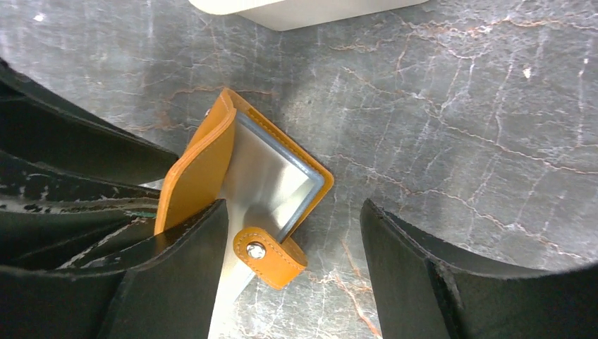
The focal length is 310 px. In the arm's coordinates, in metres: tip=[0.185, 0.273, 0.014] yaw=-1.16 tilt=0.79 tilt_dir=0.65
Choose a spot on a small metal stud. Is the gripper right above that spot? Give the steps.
Small metal stud: at (256, 250)
Where the gripper would land: (294, 204)
Gap right in the image ~ -0.017 m
Gap up in the image ~ -0.021 m
Image right, in the arm's axes = (cos(yaw), sin(yaw)) = (cos(-1.16), sin(-1.16)) = (0.399, -0.917)
Image up, in the arm's axes = (-sin(yaw), cos(yaw)) = (0.917, 0.399)
Move = gap right * image right + gap up * image up = -0.017 * (0.399, -0.917) + (-0.021) * (0.917, 0.399) = (-0.026, 0.007) m
Goal = tip + move = (0.185, 0.273) + (-0.026, 0.007) = (0.159, 0.280) m
Distance to move = sqrt((-0.026)**2 + 0.007**2) = 0.027 m
Lined up (within 0.02 m)? 0.027 >= 0.02, so no
